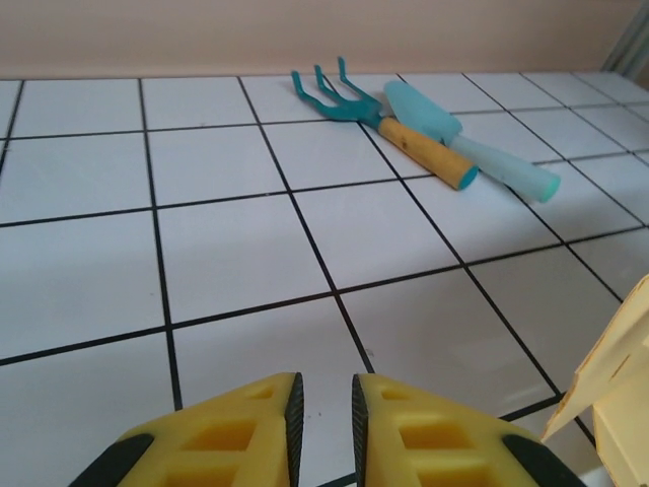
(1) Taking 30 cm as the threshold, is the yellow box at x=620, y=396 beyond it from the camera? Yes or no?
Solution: No
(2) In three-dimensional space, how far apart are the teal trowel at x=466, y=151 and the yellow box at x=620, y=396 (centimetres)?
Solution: 23.6
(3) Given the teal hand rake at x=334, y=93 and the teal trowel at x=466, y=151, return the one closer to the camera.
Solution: teal trowel
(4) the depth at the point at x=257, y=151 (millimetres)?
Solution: 344
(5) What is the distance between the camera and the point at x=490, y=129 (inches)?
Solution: 17.1
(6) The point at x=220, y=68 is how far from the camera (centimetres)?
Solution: 44.7
